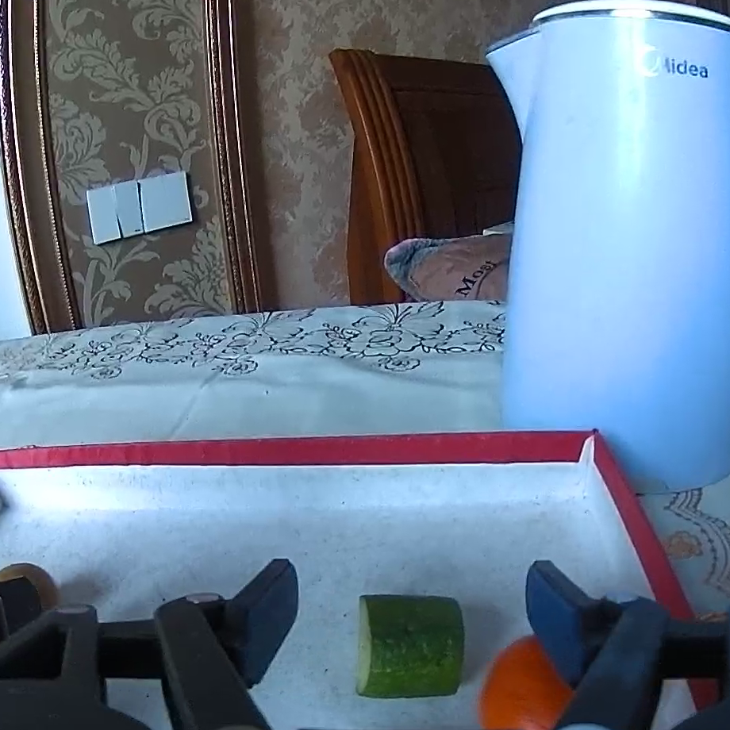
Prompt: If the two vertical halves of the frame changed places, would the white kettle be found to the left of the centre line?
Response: yes

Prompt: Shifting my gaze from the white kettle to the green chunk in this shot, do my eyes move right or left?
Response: left

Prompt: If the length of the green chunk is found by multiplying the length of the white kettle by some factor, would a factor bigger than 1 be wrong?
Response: yes

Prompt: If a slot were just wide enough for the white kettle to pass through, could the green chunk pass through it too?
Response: yes

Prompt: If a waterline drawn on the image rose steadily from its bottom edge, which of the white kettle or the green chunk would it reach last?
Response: the white kettle

